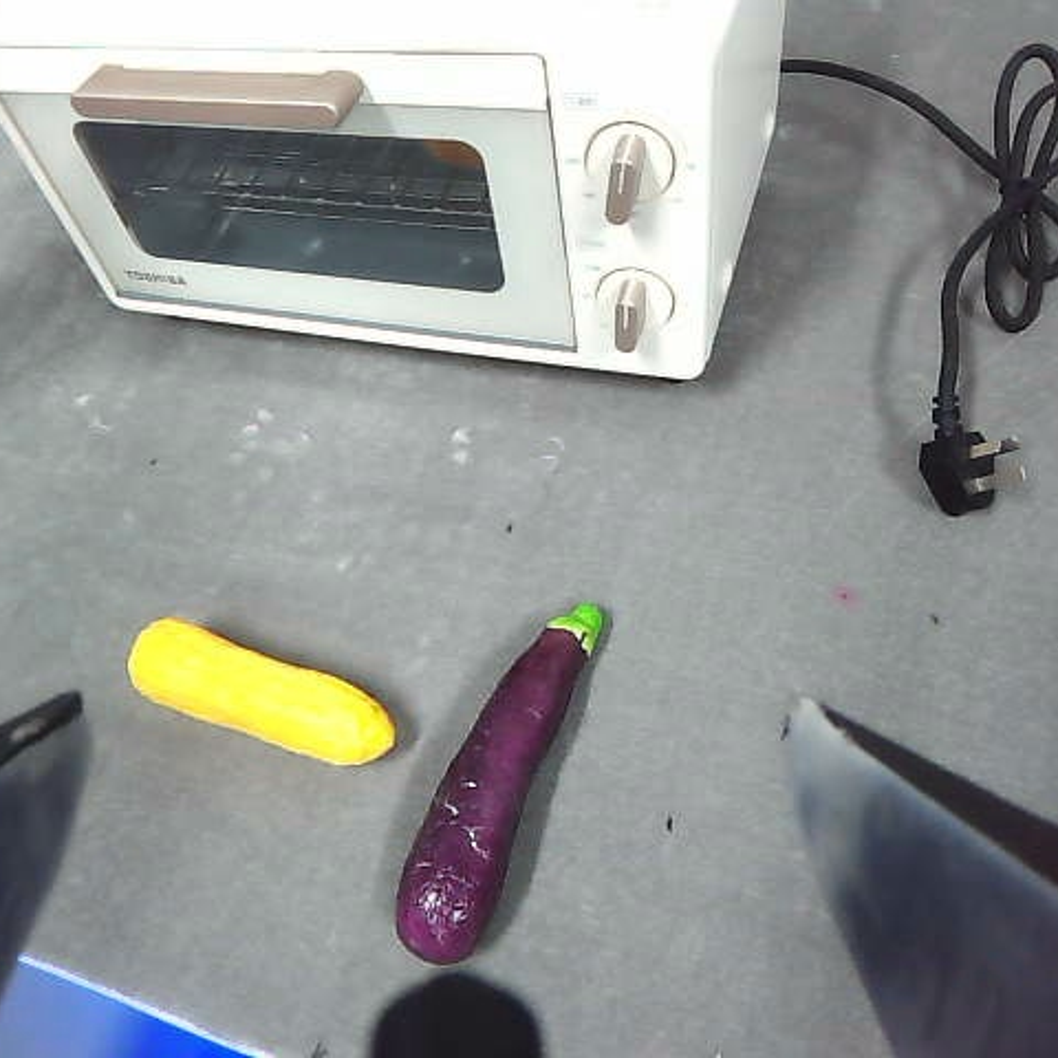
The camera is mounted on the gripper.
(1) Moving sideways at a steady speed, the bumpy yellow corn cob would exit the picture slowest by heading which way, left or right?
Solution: right
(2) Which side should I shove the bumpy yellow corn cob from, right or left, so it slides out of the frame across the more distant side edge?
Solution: left
